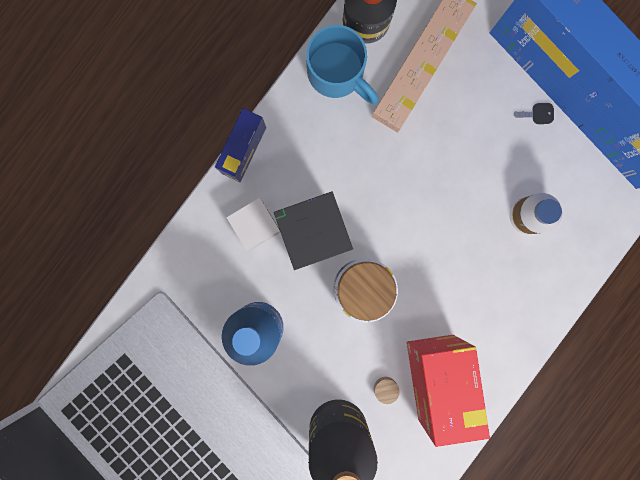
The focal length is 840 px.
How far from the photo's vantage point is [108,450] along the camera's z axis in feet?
3.558

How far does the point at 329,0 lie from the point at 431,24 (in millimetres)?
835

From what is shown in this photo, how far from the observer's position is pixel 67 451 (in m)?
1.051

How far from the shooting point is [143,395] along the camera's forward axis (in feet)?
3.567

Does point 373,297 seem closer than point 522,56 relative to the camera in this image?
Yes

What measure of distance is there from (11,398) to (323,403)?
101.3cm

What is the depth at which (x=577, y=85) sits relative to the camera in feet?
3.313

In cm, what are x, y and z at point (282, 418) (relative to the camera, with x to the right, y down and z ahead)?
(-4.9, 23.4, 110.0)

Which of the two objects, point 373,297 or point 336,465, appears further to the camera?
point 373,297

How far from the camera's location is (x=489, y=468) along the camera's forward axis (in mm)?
1841

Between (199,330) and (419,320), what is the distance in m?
0.290

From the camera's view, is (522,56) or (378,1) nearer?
(378,1)

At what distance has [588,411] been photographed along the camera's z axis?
6.054 feet

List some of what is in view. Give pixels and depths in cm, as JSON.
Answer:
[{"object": "box", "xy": [241, 145], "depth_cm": 102.3}]

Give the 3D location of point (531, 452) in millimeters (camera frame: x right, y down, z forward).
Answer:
(465, 468, 1842)

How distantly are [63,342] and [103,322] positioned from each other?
31.48 inches

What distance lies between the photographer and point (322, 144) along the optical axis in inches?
43.65

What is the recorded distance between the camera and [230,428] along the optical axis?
3.566 feet
